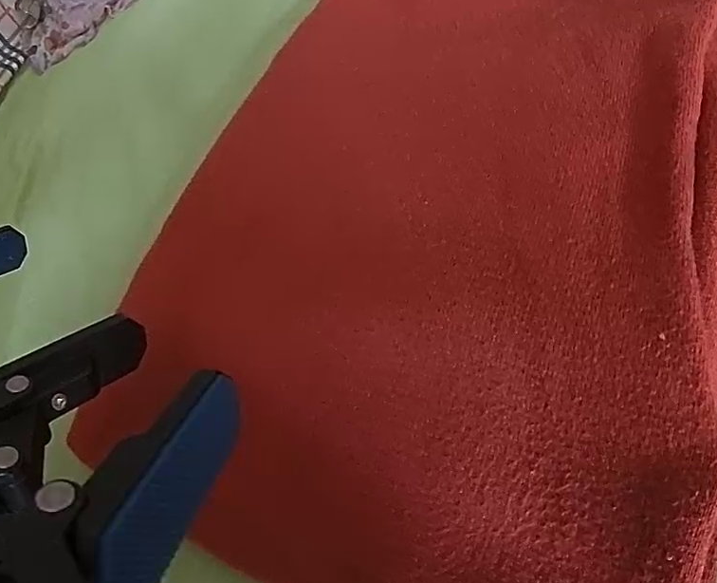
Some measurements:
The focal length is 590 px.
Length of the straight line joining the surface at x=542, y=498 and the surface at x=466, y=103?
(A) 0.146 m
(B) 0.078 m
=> A
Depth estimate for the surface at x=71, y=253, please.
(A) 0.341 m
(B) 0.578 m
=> A
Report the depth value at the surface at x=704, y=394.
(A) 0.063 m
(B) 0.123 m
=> B
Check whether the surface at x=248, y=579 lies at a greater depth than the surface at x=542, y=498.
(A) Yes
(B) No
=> A
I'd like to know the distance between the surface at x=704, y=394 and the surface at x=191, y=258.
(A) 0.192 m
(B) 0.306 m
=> A
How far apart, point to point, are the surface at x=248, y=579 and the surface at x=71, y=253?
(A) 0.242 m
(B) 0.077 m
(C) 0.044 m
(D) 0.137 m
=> A
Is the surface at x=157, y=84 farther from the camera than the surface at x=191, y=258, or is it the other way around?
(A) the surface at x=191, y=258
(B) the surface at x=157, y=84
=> B
